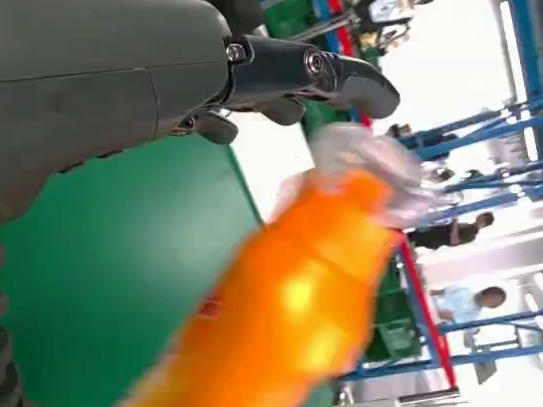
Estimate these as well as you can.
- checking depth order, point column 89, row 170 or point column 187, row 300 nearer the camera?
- point column 89, row 170
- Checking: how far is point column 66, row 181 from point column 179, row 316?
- 21.7 centimetres
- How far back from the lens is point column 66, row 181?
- 45.3 centimetres
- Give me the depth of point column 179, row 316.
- 55.1 centimetres
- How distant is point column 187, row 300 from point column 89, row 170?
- 21.0 centimetres
